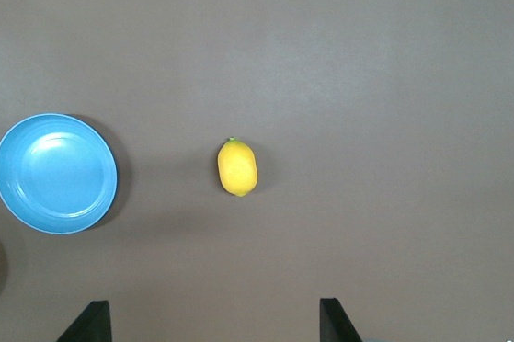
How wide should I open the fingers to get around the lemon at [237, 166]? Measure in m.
About 0.061 meters across.
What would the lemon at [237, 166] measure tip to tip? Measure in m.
Roughly 0.088 meters at its longest.
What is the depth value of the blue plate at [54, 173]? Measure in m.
The depth is 0.591 meters.
